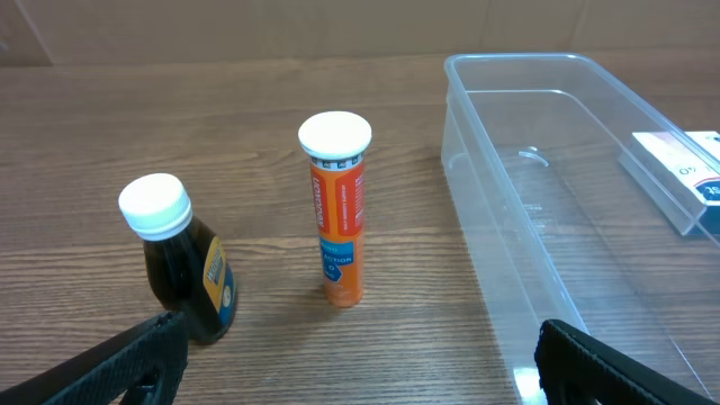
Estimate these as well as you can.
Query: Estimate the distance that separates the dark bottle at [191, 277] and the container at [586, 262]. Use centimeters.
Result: Just about 28.0 cm.
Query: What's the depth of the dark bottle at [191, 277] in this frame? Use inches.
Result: Looks like 7.7 in.
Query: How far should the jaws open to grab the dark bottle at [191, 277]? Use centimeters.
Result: 4.2 cm
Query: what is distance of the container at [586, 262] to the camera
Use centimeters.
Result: It's about 28.2 cm away.
